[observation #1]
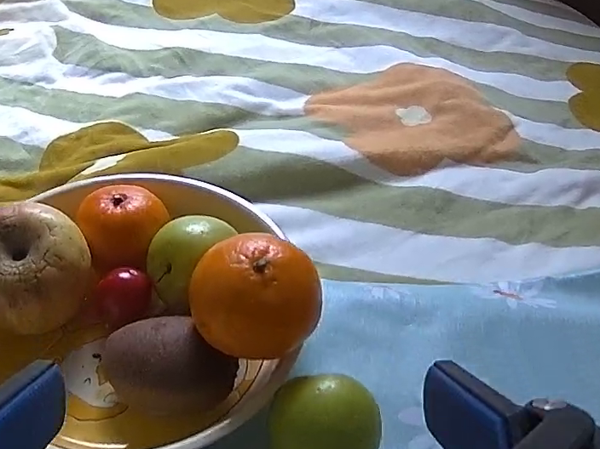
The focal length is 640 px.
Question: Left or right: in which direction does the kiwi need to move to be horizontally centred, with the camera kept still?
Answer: right

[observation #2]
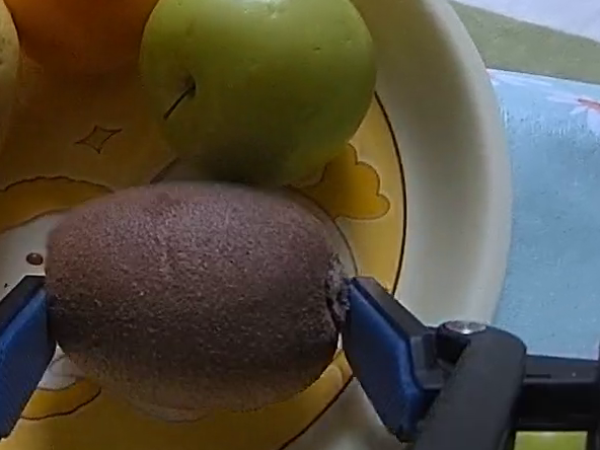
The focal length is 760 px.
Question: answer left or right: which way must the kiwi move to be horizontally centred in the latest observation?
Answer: right

